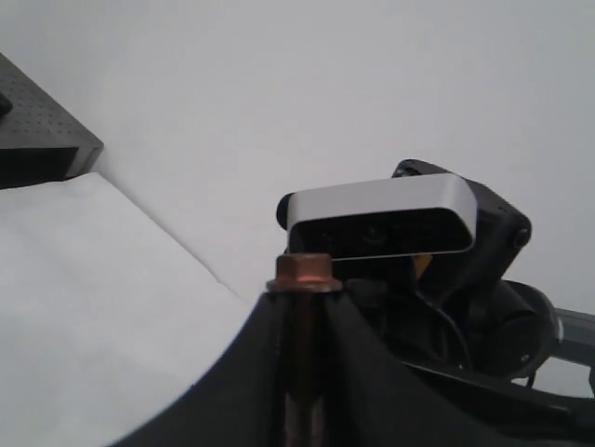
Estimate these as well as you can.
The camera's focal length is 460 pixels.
* **est. distance the spot at (x=19, y=214) to the bolt at (x=302, y=272):** 68.3 cm
* **farther object (the spot at (x=122, y=280) | the bolt at (x=302, y=272)):** the spot at (x=122, y=280)
* **the spot at (x=322, y=234) depth estimate:** 17.4 cm
* **d(the spot at (x=297, y=89), the spot at (x=122, y=280)):** 40.7 cm
* **distance camera to the spot at (x=197, y=148):** 83.1 cm
* **closer to camera (the spot at (x=170, y=378) vs the spot at (x=363, y=368)):** the spot at (x=363, y=368)
* **the spot at (x=19, y=214) camera range:** 66.4 cm
